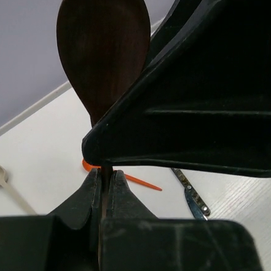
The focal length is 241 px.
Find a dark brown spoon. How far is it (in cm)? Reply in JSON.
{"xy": [104, 51], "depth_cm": 9.8}
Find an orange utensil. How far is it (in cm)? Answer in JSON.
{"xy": [135, 179], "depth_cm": 47.8}
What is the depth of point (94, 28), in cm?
9.3
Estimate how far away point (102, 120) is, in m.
0.102
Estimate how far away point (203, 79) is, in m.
0.082
